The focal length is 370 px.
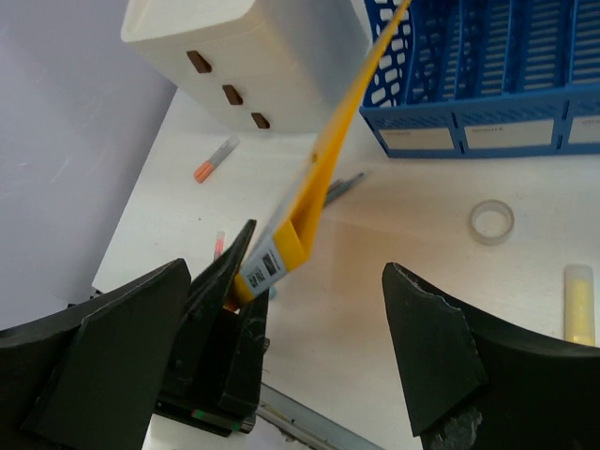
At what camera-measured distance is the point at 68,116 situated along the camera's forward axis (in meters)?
0.74

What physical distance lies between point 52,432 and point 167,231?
70.6 centimetres

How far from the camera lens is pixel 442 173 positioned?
499 millimetres

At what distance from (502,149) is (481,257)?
0.441 ft

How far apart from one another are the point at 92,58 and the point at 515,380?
0.92m

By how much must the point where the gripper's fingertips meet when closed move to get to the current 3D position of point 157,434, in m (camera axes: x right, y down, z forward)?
(-0.088, 0.118, 0.089)

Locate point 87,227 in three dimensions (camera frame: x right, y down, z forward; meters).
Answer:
(-0.475, -0.007, 0.813)

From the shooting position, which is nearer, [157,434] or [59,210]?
[157,434]

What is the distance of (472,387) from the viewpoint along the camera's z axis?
7.6 cm

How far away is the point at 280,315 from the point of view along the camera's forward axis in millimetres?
553

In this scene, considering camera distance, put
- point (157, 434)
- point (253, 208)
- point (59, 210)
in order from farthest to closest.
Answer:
point (59, 210), point (253, 208), point (157, 434)

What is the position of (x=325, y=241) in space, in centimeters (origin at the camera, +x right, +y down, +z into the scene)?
(3.8, 1.7, 55.5)

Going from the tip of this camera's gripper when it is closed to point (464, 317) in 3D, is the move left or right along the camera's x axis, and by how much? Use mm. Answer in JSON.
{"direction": "right", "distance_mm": 46}

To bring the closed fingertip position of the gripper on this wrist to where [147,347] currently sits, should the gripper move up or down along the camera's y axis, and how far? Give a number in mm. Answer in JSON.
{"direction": "down", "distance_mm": 19}

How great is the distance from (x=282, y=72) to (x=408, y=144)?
0.640 feet

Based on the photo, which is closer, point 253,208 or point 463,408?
point 463,408

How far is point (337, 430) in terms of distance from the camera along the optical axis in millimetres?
463

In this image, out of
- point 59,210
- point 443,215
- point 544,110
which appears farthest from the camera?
point 59,210

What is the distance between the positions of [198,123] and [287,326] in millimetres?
504

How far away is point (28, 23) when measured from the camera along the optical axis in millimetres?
659

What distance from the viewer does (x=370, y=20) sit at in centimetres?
43.7

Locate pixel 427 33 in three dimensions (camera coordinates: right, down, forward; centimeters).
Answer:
(19.1, -29.8, 54.9)

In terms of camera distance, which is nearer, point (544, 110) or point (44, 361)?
point (44, 361)

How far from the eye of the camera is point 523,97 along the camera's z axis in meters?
0.35

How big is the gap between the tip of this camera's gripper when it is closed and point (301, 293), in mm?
406

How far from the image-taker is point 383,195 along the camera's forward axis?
1.748 ft

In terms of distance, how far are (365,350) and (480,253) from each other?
0.19 metres
